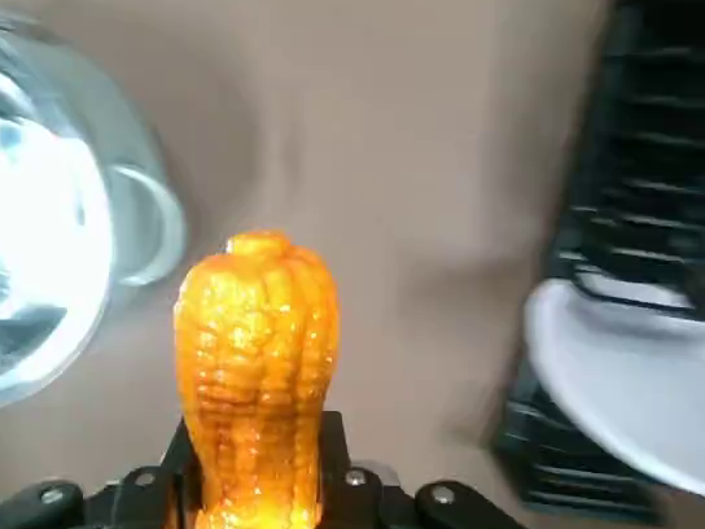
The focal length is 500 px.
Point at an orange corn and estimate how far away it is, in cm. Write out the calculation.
Location: (257, 317)
Opposite edges: (182, 399), (323, 399)
Apparent span = 323 - 182 = 141 px
Actual span ≈ 3.6 cm
Depth = focal length · actual span / apparent span = 500 · 3.6 / 141 = 12.8 cm
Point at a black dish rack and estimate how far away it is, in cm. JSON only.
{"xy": [629, 236], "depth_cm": 37.4}
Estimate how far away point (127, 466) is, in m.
0.479
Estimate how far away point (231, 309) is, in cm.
11.7
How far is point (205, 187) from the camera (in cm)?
41.5
